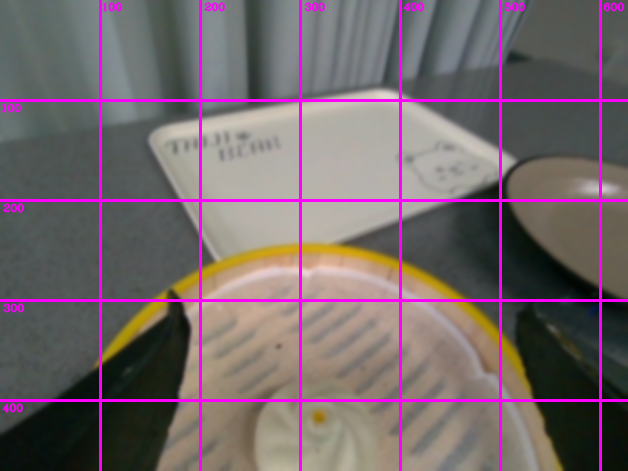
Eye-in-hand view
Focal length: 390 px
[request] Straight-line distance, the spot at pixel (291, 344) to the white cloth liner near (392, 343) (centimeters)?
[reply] Close to 6.4cm.
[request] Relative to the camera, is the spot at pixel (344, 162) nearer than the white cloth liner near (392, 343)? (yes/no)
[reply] No
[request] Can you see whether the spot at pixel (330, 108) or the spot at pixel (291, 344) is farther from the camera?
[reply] The more distant is the spot at pixel (330, 108).
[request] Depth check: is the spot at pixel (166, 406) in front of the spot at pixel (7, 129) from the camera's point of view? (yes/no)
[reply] Yes
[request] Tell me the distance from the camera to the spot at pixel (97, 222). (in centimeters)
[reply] It's about 35.8cm away.
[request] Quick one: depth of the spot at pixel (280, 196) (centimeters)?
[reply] 40.5cm, roughly.
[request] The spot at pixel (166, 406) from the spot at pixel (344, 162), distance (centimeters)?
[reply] ~41.2cm
